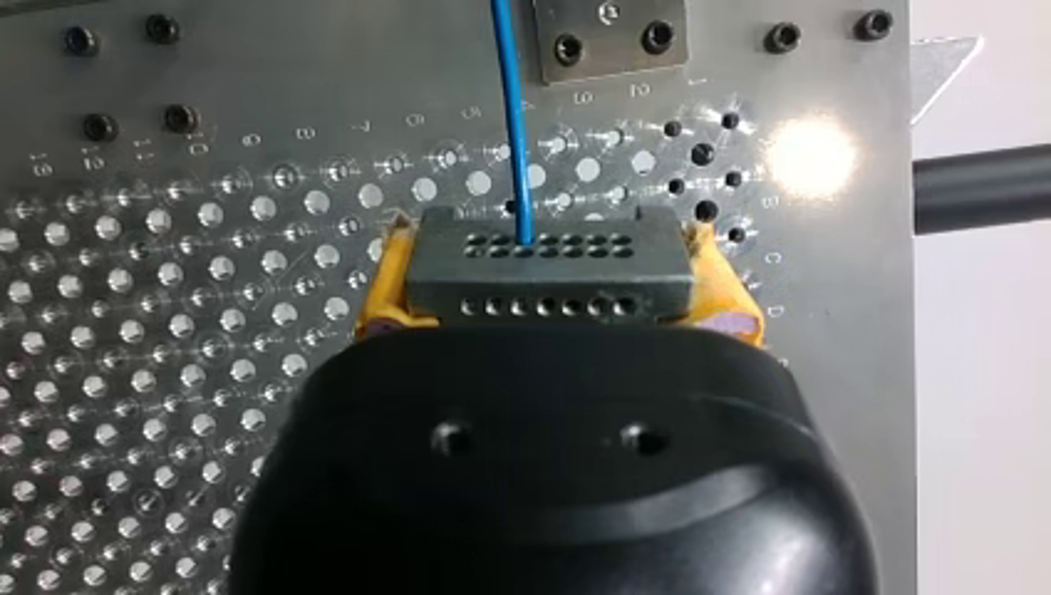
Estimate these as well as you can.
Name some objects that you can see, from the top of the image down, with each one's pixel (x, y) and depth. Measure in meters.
- black screw: [159, 28]; 0.262 m
- black screw: [787, 35]; 0.253 m
- black screw: [658, 38]; 0.252 m
- black screw: [80, 40]; 0.264 m
- metal bracket plate: [578, 40]; 0.251 m
- black screw: [568, 50]; 0.255 m
- black screw: [182, 117]; 0.267 m
- black screw: [97, 127]; 0.269 m
- black screw: [702, 154]; 0.263 m
- black screw: [705, 211]; 0.269 m

